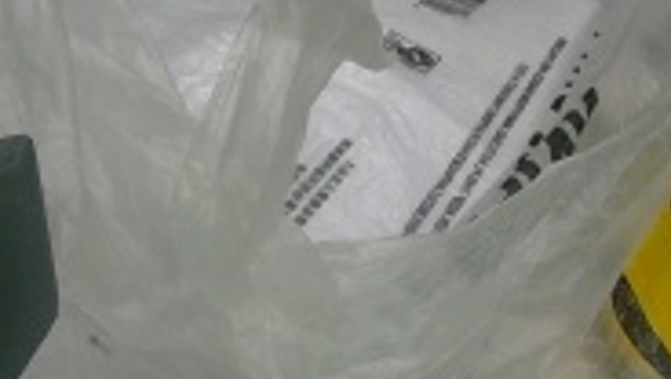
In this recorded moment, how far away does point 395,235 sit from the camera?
0.22 meters

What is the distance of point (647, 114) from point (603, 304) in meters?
0.06

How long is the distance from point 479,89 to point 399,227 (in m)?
0.07

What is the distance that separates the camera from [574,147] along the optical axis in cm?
22.1

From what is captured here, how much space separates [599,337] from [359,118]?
0.342 feet

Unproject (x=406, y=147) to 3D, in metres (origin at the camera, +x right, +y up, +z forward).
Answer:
(0.022, 0.013, 0.244)

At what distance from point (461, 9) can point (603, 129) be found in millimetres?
92

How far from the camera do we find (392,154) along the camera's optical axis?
0.24 m

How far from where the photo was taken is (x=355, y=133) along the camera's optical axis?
0.807 ft

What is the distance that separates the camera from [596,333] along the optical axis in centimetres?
18.1

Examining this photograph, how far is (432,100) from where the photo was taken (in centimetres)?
26.1

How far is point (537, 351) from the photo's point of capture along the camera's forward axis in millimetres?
174

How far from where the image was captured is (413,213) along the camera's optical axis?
22.7 centimetres

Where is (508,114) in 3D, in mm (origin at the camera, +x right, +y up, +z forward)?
(58, 25, 262)

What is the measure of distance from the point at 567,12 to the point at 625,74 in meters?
0.07

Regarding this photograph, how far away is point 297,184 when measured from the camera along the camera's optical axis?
22.7 centimetres

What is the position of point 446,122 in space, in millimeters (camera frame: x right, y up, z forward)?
(36, 22, 256)
